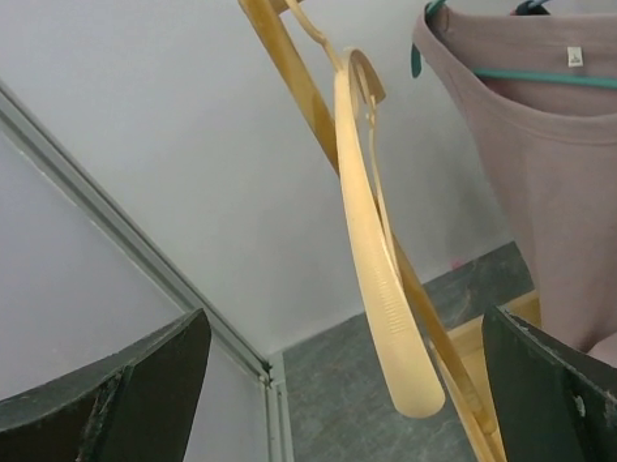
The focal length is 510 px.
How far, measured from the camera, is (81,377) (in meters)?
0.10

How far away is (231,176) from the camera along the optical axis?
740mm

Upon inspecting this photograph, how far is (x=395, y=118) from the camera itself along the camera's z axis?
0.71m

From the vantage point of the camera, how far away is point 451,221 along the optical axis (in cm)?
82.1

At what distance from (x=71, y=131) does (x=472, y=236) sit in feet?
2.02

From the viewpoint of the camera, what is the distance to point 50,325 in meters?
0.56

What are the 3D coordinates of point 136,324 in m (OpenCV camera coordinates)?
(-0.228, 0.125, 0.692)

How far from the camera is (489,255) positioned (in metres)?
0.83

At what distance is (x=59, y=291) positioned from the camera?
592mm

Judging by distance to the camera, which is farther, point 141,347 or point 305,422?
point 305,422

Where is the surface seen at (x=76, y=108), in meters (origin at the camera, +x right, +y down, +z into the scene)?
(-0.286, -0.150, 0.664)

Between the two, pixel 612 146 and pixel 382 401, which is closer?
pixel 612 146

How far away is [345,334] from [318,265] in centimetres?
13.2

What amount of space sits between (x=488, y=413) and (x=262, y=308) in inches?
16.23

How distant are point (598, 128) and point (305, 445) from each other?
23.21 inches

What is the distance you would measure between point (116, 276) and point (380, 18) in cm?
47.9

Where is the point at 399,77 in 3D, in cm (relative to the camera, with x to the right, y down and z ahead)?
(12.3, -20.4, 68.5)

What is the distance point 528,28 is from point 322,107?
6.69 inches

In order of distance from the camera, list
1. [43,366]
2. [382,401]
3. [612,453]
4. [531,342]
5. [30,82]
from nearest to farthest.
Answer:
[612,453]
[531,342]
[43,366]
[30,82]
[382,401]

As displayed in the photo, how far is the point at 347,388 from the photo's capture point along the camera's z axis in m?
0.78

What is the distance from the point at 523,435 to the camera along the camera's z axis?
0.11m

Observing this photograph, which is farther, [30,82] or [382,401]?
[382,401]

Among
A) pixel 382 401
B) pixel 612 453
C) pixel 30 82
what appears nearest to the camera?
pixel 612 453
